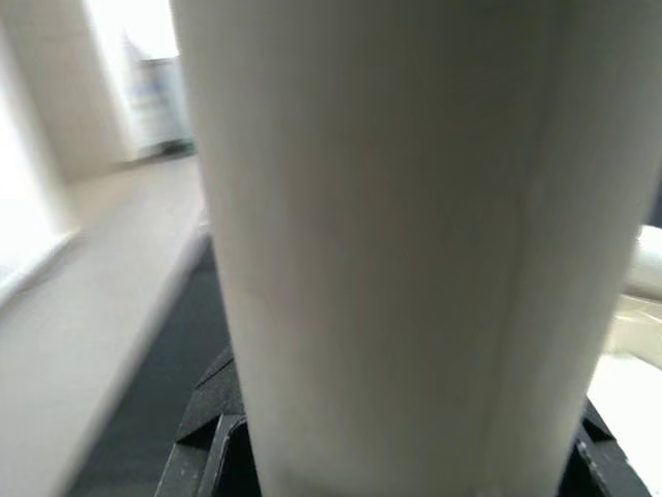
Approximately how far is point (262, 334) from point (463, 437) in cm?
3.0

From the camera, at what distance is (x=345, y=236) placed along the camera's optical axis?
45 millimetres

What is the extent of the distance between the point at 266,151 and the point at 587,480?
0.065 meters

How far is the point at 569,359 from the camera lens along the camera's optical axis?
0.054 m

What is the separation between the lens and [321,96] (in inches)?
1.58

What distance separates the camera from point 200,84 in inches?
1.78

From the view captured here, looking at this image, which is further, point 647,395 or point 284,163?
point 647,395

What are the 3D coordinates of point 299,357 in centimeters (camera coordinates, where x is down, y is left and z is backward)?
(1.5, 0.4, -5.4)

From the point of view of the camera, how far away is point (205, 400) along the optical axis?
0.068m

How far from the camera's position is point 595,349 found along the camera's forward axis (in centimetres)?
5.6

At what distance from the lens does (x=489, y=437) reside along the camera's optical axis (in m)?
0.056

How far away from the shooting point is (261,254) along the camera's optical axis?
1.97 inches

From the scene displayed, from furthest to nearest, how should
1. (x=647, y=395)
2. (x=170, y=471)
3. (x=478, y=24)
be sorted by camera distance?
1. (x=647, y=395)
2. (x=170, y=471)
3. (x=478, y=24)

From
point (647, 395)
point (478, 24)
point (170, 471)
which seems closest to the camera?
point (478, 24)

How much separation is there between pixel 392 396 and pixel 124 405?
0.318 metres

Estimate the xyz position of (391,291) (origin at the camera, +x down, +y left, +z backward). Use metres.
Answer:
(0.005, -0.007, -0.046)

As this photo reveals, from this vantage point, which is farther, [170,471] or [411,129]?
[170,471]

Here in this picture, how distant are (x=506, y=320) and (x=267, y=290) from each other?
0.029m

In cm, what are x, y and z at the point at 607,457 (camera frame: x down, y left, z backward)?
(3.2, -4.1, -6.2)

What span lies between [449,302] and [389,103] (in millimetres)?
22

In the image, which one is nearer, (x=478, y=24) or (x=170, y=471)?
(x=478, y=24)

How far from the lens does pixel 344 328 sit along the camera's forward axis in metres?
0.050
